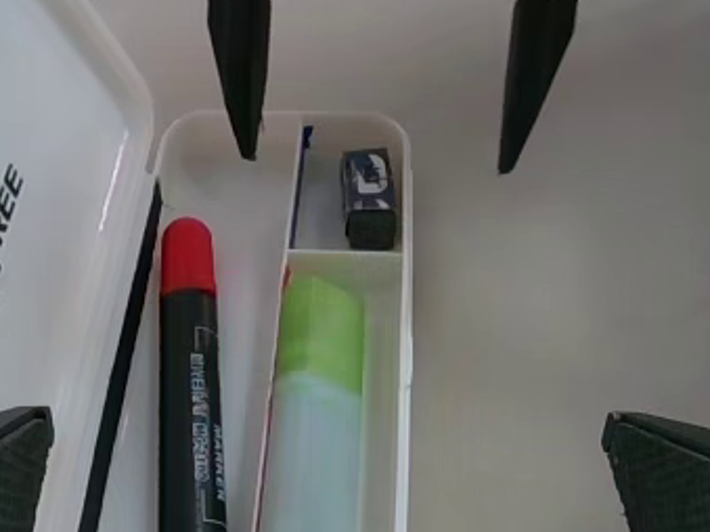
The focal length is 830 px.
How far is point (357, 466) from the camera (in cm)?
23.1
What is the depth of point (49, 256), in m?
0.23
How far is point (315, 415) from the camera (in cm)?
23.6
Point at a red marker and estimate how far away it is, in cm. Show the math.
Location: (191, 484)
Opposite edges: (160, 413), (218, 413)
Size in pixels = 218 - 160 = 58 px
Real size ~ 1.6 cm
Distance = focal length * real size / size in pixels = 830 * 1.6 / 58 = 22.9 cm
